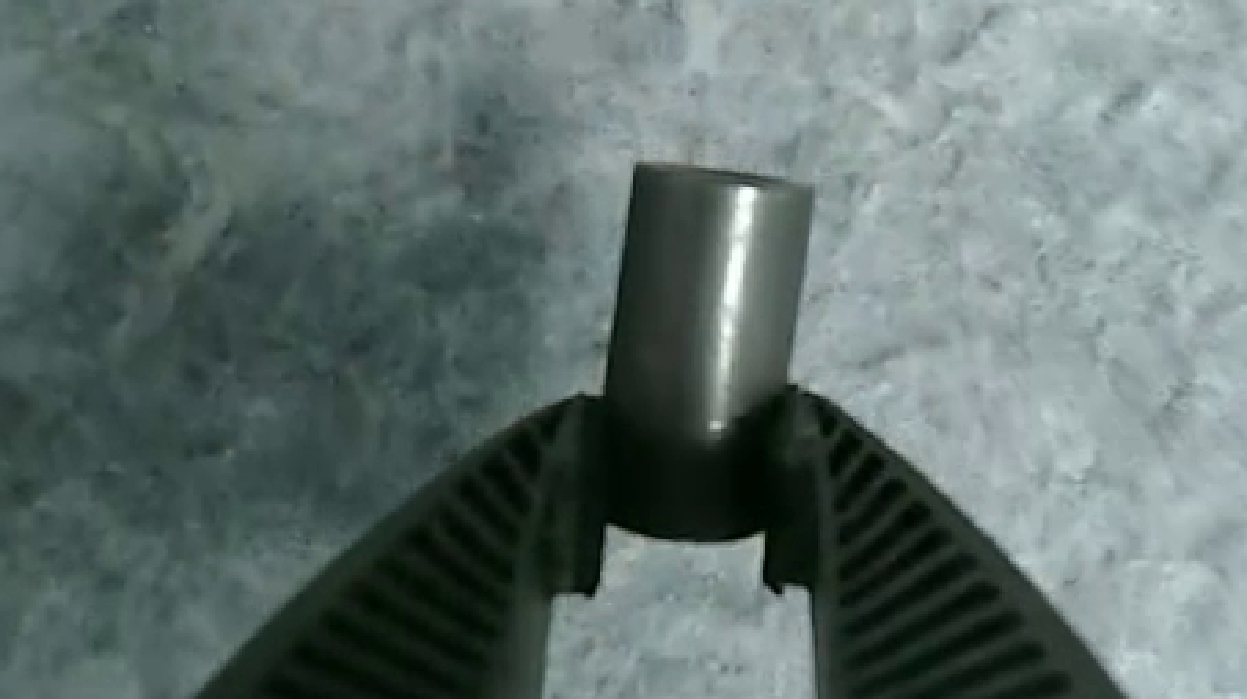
Query: How far from the camera would you say the sleeve at (x=714, y=309) is?
A. 68 millimetres
B. 115 millimetres
C. 40 millimetres
Result: B
Query: I'd like the real length of the sleeve at (x=714, y=309), please.
A. 60 millimetres
B. 37 millimetres
Result: B
Query: Is the sleeve at (x=714, y=309) more than 30 millimetres in width?
A. No
B. Yes
Result: A
